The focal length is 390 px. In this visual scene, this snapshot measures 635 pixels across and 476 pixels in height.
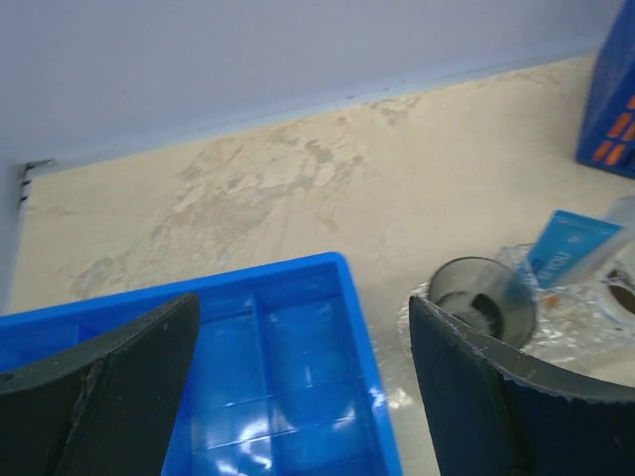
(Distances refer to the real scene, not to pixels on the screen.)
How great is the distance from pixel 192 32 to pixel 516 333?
1.585 feet

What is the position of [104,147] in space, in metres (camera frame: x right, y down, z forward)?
(-0.321, -0.137, 0.561)

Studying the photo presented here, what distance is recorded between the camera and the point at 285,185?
504 millimetres

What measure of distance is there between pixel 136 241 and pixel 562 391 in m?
0.489

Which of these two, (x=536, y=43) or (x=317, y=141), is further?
(x=536, y=43)

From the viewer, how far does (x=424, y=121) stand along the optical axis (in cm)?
55.0

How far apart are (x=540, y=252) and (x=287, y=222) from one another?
0.902 feet

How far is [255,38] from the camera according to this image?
496 millimetres

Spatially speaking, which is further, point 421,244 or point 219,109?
point 219,109

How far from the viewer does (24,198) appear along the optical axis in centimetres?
52.5

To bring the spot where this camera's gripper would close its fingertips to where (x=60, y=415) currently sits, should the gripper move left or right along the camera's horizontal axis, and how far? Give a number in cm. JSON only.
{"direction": "left", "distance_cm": 3.9}

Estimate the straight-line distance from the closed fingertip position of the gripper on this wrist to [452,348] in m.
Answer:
0.064

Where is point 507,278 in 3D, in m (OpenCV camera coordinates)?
(0.147, 0.030, 0.307)

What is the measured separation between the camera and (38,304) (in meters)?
0.434

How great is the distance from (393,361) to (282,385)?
11.2 cm

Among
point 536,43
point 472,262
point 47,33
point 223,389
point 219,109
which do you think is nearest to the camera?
point 472,262

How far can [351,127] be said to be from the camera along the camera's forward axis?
1.809 ft

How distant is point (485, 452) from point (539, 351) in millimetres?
355

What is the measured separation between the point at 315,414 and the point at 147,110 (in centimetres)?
45.7

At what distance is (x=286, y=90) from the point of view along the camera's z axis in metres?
0.569

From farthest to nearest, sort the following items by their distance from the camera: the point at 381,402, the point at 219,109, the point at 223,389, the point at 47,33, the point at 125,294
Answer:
the point at 219,109 → the point at 47,33 → the point at 223,389 → the point at 125,294 → the point at 381,402

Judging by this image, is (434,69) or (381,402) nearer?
(381,402)

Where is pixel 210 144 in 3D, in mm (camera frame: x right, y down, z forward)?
(-161, -138, 549)

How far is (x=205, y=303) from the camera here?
1.212 feet

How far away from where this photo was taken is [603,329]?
38.7 cm

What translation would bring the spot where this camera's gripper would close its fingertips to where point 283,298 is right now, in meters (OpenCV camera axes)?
(-0.033, 0.034, 0.247)

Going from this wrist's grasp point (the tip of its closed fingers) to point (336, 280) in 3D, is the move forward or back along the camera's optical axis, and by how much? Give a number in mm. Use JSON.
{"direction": "forward", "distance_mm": 230}
